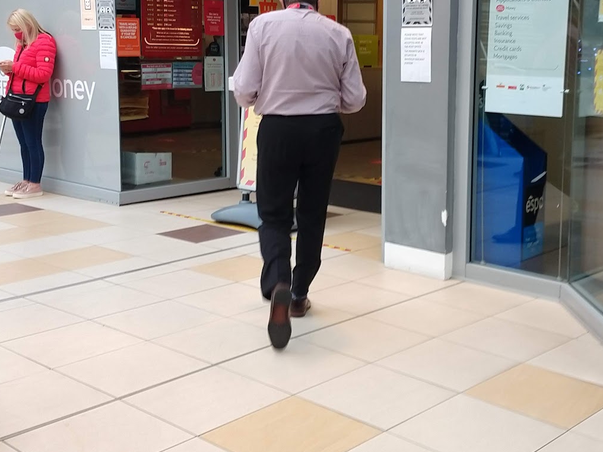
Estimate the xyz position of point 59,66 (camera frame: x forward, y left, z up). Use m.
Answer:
(7.52, 2.07, 1.37)

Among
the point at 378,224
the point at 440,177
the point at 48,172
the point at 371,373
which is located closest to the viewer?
the point at 371,373

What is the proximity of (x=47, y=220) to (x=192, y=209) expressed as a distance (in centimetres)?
114

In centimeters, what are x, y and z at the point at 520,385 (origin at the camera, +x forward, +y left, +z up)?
(356, -90, -65)

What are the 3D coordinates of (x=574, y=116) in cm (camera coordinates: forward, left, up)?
(455, -146, 59)

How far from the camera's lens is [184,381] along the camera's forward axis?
3620 mm

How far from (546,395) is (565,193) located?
1.59 m

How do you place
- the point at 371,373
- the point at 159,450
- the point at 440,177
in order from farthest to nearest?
the point at 440,177 > the point at 371,373 > the point at 159,450

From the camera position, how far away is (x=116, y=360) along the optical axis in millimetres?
3861

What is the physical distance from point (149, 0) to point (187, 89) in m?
0.85

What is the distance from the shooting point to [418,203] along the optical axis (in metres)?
5.08

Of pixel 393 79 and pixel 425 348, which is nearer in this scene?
pixel 425 348

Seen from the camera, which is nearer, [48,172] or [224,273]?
[224,273]

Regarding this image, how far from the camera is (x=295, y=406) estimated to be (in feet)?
11.1

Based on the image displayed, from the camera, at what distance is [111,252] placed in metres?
5.76

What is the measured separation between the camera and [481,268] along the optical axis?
500 cm

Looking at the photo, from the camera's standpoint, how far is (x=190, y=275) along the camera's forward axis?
5190 millimetres

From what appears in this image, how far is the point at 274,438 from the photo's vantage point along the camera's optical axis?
3.12 meters

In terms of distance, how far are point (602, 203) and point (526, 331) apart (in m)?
0.78

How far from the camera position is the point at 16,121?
746 cm

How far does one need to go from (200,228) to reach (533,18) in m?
2.97

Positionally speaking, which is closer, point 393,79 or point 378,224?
point 393,79

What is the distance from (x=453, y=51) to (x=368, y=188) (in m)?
3.39
